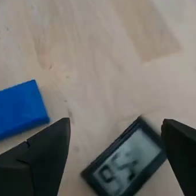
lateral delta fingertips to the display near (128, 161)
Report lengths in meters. Right 0.012 m.
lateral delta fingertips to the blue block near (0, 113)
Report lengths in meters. Left 0.081 m.
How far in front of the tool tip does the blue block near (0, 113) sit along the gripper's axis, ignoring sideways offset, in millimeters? 26 mm.
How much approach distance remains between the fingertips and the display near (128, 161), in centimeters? 1.1 cm.
